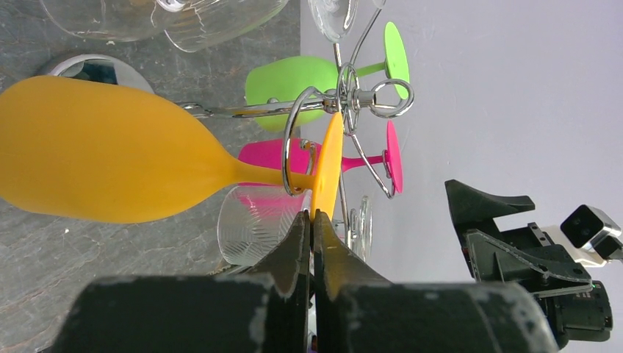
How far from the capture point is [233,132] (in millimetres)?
606

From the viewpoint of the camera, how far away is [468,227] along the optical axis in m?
0.417

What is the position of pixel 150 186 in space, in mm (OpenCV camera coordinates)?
(-81, 4, 155)

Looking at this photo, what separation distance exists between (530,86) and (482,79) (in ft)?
0.316

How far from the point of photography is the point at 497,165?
713 millimetres

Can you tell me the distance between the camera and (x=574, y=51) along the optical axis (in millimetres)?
634

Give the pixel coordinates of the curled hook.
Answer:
(287, 143)

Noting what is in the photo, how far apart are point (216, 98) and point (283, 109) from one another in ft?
1.133

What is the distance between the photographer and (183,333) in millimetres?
30

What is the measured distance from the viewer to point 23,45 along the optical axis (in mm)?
317

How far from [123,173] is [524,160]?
76.8 cm

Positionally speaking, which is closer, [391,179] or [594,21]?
[391,179]

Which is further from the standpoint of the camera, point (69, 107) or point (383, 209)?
point (383, 209)

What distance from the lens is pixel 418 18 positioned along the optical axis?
75.0cm

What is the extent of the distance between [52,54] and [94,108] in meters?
0.271

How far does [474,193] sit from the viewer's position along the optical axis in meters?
0.395

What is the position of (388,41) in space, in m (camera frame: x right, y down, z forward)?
(0.066, -0.126, 0.292)

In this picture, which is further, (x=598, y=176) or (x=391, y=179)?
(x=598, y=176)
